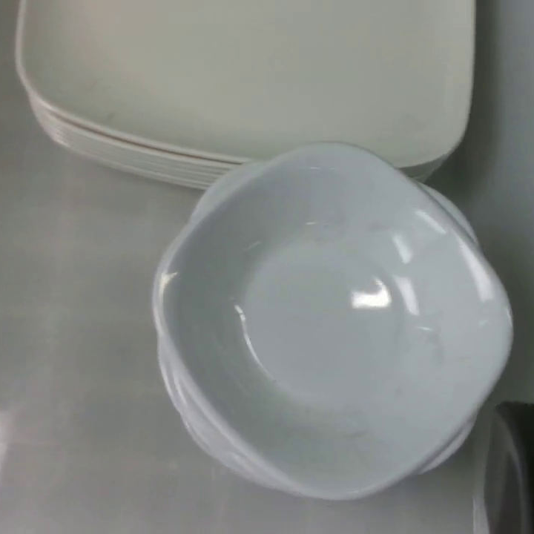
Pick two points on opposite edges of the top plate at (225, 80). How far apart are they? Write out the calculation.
True size ~ 22.9 cm
Opposite edges: (24, 83), (471, 83)
Size in the image = 471 - 24 = 447 px
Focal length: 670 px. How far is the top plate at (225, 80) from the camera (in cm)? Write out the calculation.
Distance from the camera = focal length * true size / size in the image = 670 * 22.9 / 447 = 34.3 cm
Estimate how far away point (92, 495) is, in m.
0.347
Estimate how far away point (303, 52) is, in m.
0.370
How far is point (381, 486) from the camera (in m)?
0.241
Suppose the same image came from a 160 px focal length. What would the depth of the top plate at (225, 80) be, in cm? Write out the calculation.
Distance from the camera = focal length * true size / size in the image = 160 * 22.9 / 447 = 8.2 cm
